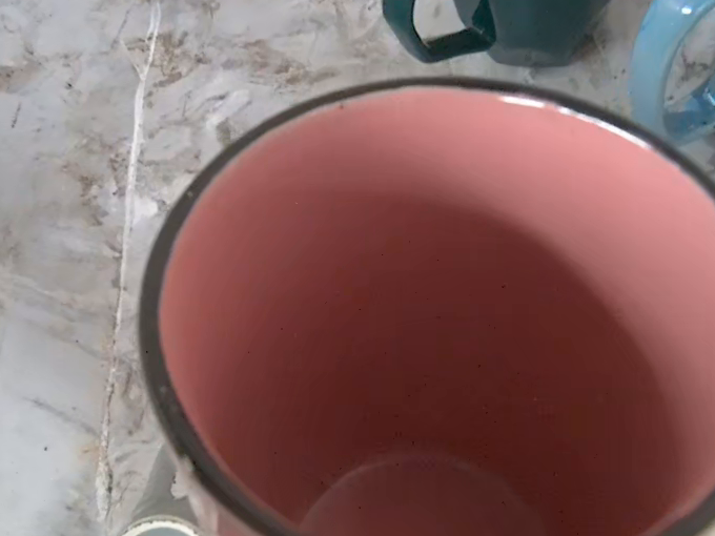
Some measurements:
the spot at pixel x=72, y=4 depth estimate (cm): 50
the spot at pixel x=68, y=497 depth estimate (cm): 36
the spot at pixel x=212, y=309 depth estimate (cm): 12
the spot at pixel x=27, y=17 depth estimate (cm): 51
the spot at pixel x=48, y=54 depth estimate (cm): 49
